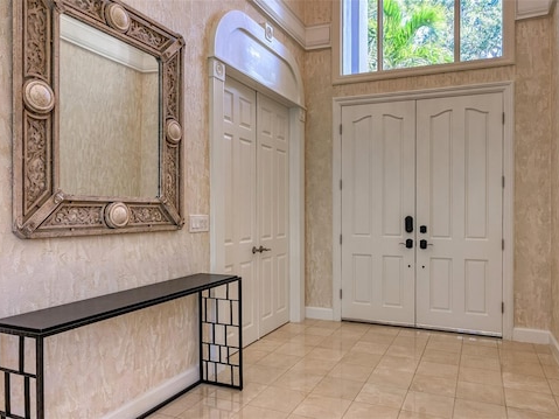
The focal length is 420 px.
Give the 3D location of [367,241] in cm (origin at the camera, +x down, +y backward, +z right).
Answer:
(34, -448, 94)

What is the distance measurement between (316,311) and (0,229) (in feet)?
11.2

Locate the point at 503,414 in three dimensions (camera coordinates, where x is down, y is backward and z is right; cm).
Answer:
(124, -245, 135)

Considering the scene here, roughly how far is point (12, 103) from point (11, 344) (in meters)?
1.04

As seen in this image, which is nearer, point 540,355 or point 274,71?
point 540,355

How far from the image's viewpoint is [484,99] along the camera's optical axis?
156 inches

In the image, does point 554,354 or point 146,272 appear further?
point 554,354

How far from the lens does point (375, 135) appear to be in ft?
14.5

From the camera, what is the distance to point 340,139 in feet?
15.0

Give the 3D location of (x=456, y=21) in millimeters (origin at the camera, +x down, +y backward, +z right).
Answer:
(-1892, -4144, 1786)

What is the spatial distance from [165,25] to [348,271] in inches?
118

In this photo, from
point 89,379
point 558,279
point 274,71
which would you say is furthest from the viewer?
point 274,71

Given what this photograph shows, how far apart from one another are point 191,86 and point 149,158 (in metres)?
0.65

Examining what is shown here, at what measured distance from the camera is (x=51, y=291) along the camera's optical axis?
209cm

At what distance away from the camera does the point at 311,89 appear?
475 cm

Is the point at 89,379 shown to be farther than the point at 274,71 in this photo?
No

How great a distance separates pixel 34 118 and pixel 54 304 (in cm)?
86

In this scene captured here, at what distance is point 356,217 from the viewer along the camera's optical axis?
178 inches

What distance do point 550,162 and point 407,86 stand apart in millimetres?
1533

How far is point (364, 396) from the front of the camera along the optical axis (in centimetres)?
276

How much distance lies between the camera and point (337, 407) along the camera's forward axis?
262cm

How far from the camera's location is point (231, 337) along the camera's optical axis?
3508 mm

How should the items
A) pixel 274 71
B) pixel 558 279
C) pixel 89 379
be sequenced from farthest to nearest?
pixel 274 71 → pixel 558 279 → pixel 89 379
